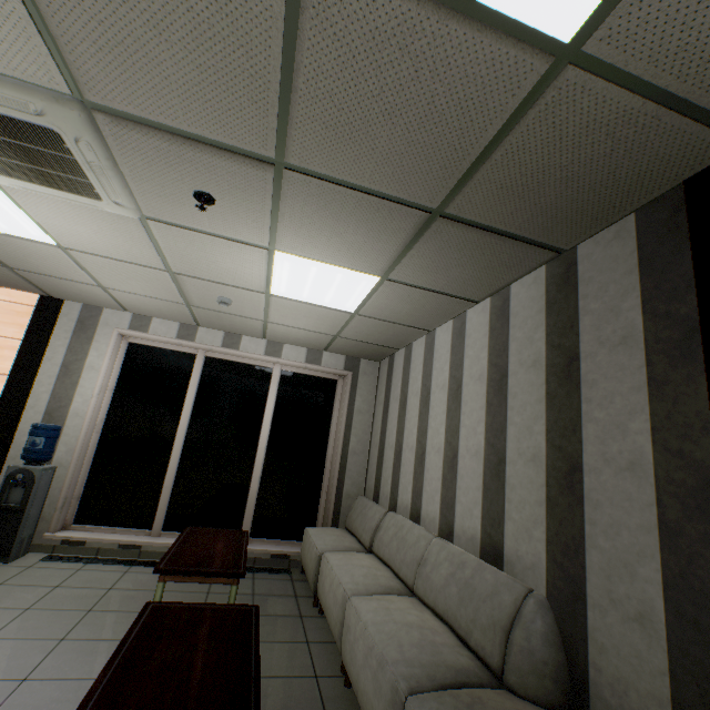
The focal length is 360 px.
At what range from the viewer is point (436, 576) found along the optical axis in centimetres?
292

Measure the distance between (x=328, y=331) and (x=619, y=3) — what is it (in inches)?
158

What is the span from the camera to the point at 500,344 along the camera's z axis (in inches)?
118

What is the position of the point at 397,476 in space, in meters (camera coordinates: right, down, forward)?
(0.55, 1.55, 4.53)

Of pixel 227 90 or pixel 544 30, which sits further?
pixel 227 90

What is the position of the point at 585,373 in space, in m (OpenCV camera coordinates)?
(1.39, 0.11, 2.15)

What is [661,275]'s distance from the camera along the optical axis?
1821 mm

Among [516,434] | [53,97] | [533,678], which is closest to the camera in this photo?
[53,97]

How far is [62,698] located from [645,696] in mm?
3302

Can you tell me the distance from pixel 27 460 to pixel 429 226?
5367mm

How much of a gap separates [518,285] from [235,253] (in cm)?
243

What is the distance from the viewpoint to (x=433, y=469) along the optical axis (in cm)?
369

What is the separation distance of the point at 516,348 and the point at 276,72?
2359mm

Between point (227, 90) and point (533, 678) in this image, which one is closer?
point (227, 90)

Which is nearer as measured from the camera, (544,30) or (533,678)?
(544,30)

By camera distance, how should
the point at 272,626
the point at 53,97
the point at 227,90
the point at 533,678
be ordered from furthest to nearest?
the point at 272,626, the point at 533,678, the point at 53,97, the point at 227,90

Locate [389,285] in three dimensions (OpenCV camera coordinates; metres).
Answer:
(0.33, -0.65, 3.32)

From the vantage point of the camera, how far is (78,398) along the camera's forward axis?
4.95 m

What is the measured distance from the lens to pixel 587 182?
1.87m

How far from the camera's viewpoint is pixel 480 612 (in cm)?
233

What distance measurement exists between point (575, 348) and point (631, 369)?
40cm

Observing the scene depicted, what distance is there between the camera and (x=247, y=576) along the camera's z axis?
15.2 feet

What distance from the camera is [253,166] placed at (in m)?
2.08
